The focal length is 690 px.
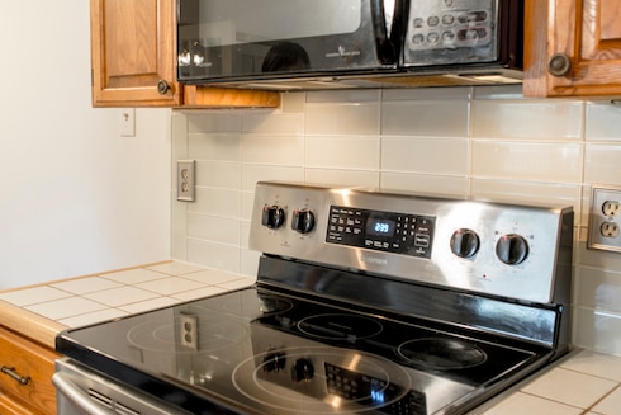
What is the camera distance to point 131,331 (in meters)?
1.26

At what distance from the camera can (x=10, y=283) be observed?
271 centimetres

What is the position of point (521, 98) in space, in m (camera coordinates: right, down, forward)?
(0.38, -0.20, 1.26)

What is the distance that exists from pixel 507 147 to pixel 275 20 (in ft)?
1.59

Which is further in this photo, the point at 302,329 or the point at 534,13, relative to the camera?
the point at 302,329

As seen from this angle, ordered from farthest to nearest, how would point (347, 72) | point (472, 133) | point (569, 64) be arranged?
point (472, 133), point (347, 72), point (569, 64)

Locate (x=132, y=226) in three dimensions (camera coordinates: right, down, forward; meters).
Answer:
(-0.55, 0.06, 2.11)

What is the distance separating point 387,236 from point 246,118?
1.85ft

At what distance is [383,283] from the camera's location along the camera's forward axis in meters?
1.38

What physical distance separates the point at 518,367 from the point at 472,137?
452mm

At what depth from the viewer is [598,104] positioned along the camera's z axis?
1.18 m

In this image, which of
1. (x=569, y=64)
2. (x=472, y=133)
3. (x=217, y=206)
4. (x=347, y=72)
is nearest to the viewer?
(x=569, y=64)

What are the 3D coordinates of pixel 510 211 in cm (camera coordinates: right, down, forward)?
(34, 1, 120)

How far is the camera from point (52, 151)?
243cm

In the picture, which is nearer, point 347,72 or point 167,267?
point 347,72

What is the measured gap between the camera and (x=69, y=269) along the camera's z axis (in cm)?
239

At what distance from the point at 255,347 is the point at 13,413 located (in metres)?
0.66

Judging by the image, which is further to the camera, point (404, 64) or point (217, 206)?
point (217, 206)

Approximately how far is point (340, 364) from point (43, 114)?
1.77m

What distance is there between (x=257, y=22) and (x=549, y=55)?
1.71 feet

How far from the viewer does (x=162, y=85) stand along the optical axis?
4.81ft

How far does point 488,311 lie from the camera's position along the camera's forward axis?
1239 millimetres

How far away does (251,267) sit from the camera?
1.75 m
